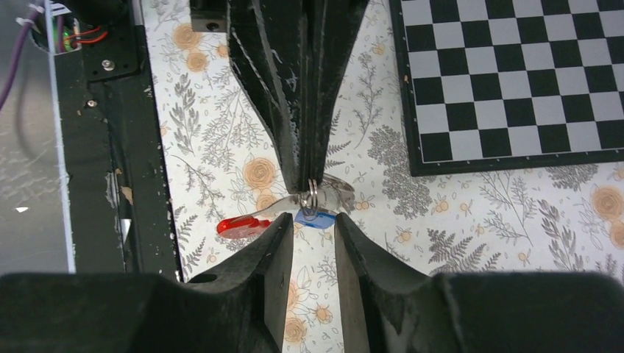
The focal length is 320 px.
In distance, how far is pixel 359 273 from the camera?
79mm

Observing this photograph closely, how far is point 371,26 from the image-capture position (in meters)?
0.42

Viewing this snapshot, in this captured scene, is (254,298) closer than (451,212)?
Yes

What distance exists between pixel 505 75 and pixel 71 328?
0.47m

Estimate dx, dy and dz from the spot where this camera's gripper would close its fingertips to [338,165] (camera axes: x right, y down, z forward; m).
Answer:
(0.029, -0.037, 0.246)

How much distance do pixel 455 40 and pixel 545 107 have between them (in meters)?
0.14

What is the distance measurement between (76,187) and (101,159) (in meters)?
0.04

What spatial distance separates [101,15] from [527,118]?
0.55 meters

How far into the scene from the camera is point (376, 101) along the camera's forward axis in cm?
40.7

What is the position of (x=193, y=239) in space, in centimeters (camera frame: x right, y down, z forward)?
(-14.7, 7.1, 38.2)

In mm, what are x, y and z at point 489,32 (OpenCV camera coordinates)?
(221, -187, 399)

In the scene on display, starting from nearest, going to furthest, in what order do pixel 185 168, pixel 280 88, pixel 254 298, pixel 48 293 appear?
pixel 48 293 < pixel 254 298 < pixel 280 88 < pixel 185 168

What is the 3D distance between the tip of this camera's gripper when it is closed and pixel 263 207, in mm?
246

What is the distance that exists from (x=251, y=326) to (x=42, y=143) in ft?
1.59

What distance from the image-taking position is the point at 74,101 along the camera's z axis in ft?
1.34

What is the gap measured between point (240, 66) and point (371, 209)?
266mm

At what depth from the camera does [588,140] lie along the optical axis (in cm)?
37.6

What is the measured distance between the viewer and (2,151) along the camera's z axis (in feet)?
1.31

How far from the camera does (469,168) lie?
373 mm

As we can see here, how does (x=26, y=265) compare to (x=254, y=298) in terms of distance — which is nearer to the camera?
(x=254, y=298)

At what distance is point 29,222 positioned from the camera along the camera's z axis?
0.39m

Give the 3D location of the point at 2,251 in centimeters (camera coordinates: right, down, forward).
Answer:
(-37.7, 8.7, 38.1)

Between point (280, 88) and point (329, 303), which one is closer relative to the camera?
point (280, 88)

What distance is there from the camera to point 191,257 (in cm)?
37.8

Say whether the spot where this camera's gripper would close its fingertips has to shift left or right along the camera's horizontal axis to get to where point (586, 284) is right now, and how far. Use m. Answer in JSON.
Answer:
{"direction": "right", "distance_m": 0.029}

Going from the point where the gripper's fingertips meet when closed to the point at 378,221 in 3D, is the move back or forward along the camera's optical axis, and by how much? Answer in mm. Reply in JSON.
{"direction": "forward", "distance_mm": 234}

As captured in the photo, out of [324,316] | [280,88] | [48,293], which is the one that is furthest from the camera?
[324,316]
